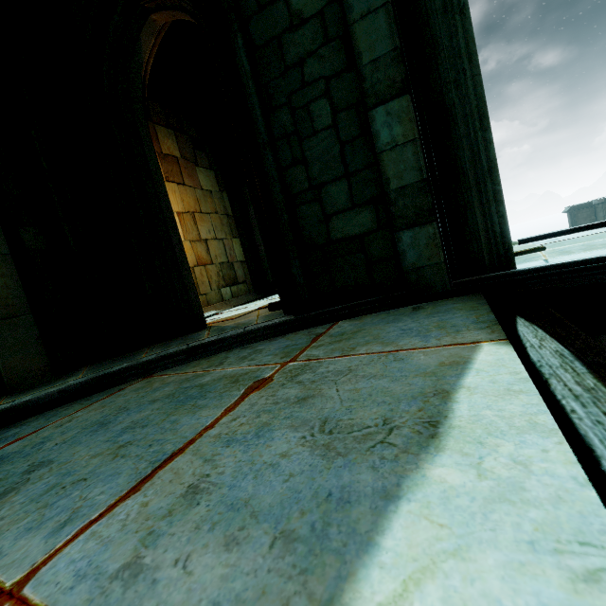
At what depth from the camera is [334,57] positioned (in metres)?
3.02

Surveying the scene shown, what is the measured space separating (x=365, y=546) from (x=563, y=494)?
46cm

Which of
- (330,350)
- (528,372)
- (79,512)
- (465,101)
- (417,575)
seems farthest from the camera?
(465,101)

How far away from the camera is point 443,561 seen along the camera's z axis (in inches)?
23.8

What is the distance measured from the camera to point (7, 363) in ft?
12.2

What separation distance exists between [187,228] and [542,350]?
7987 millimetres

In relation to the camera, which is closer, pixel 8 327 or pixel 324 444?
pixel 324 444

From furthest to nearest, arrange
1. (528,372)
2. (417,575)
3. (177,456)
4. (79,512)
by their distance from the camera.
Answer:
(528,372) → (177,456) → (79,512) → (417,575)

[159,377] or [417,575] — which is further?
[159,377]

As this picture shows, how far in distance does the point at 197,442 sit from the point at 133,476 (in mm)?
261

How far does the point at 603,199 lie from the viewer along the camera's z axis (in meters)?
34.3

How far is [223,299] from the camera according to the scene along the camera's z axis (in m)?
8.74

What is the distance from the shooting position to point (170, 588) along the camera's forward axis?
2.30 feet

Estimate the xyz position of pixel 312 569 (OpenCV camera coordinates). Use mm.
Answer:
(22, 579, 658)

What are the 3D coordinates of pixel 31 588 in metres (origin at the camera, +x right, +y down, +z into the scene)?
(-0.72, 0.76, 0.80)

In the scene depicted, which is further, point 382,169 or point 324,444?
point 382,169

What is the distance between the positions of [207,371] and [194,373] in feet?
0.48

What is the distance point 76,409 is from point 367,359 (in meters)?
2.38

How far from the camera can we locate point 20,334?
3.87 metres

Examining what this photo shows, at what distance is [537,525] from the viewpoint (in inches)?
24.7

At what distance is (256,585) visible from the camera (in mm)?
655

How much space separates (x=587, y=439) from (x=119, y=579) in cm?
148

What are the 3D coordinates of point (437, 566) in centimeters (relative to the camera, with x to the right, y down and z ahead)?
(27, 52, 60)
